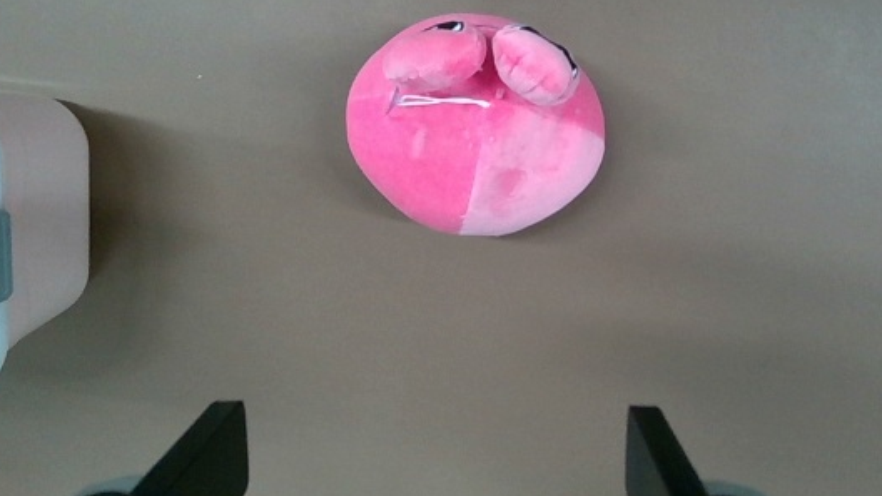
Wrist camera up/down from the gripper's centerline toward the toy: Up
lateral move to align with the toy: Right by 0.3 in
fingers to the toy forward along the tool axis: 9.9 in
